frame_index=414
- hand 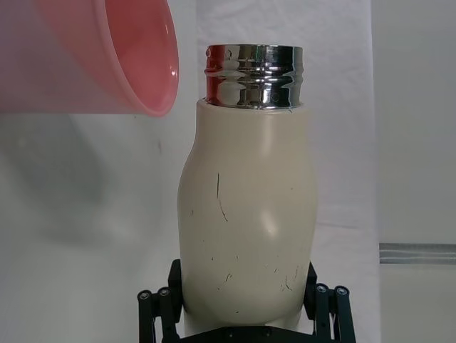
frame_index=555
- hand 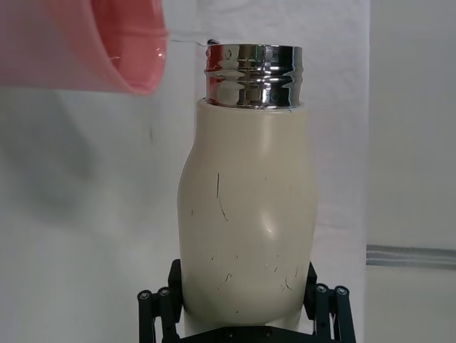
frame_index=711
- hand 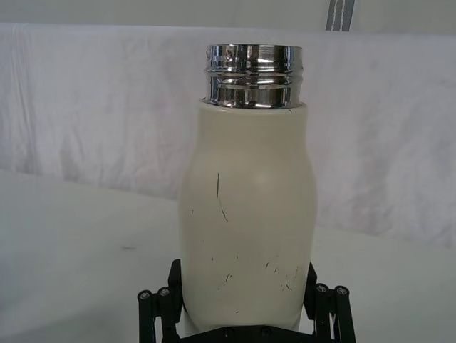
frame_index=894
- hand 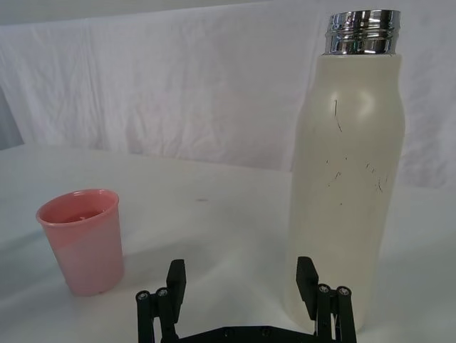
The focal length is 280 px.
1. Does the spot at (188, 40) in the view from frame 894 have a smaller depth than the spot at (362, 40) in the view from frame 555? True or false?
False
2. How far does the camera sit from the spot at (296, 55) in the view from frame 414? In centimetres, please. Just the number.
10.6
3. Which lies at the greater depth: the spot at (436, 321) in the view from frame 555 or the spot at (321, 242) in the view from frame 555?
spot at (436, 321) in the view from frame 555
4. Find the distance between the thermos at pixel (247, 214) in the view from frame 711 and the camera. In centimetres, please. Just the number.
11.0
